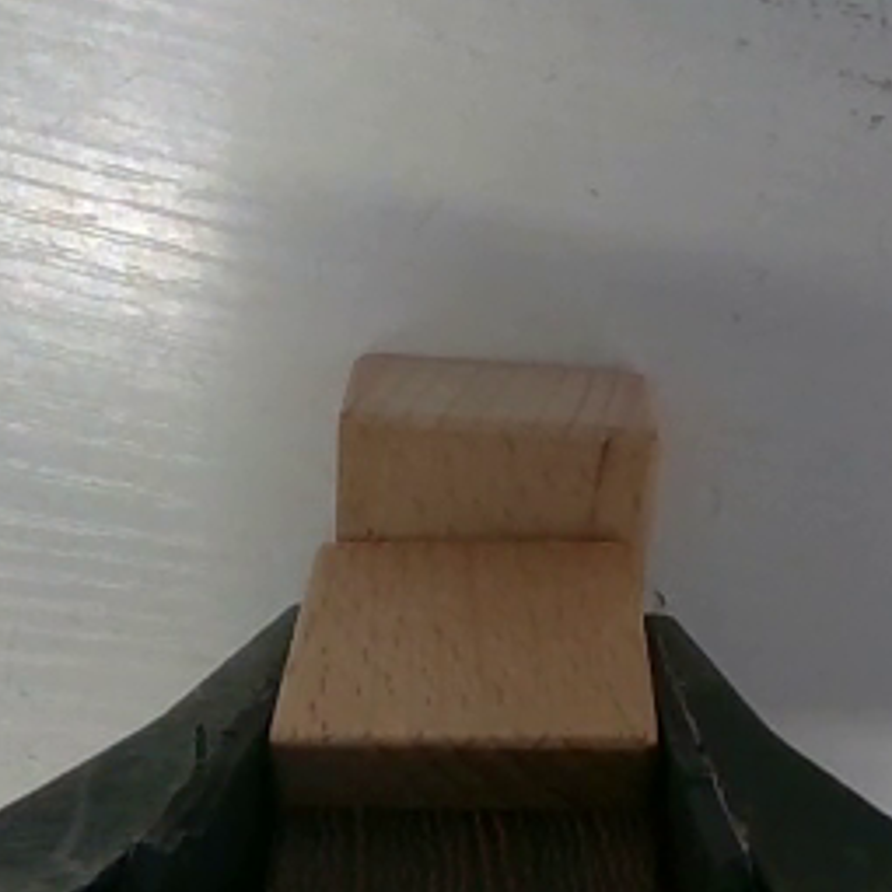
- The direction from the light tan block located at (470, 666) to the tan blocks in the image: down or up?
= up
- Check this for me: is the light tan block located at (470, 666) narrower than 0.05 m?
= yes
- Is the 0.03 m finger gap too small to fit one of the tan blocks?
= no
